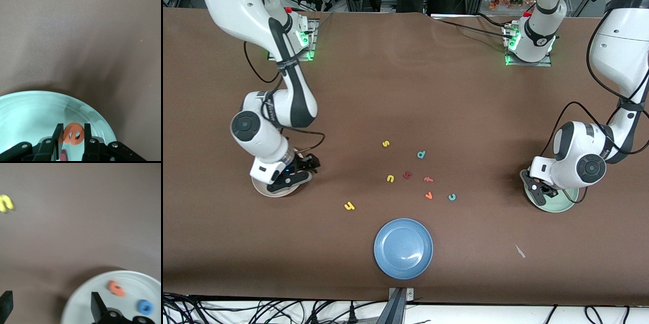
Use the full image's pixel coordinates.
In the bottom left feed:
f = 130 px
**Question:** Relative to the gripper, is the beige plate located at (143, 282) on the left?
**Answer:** no

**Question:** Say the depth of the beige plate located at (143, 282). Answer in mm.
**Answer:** 225 mm

